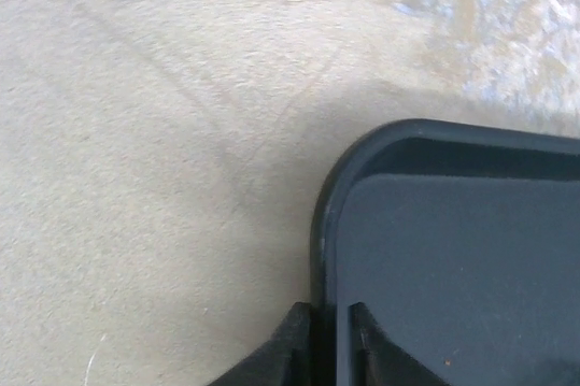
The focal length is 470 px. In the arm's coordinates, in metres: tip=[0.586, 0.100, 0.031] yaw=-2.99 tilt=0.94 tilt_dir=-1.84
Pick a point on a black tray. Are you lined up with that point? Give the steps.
Black tray: at (518, 244)
Spot straight below the gripper: (330, 311)
Error right in the image ≈ 0.096 m
Error up in the image ≈ 0.019 m
Image right, in the arm's axes = (cos(yaw), sin(yaw)) = (cos(-2.99), sin(-2.99)) = (-0.989, -0.151)
Image up, in the arm's axes = (-sin(yaw), cos(yaw)) = (0.151, -0.989)
Move = error right * image right + error up * image up = 0.096 * (-0.989, -0.151) + 0.019 * (0.151, -0.989) = (-0.092, -0.033) m
New position = tip + move = (0.586, 0.100) + (-0.092, -0.033) = (0.494, 0.067) m
Distance to move = sqrt((-0.092)^2 + (-0.033)^2) = 0.098 m
Lined up (within 0.02 m)? 0.098 >= 0.02, so no
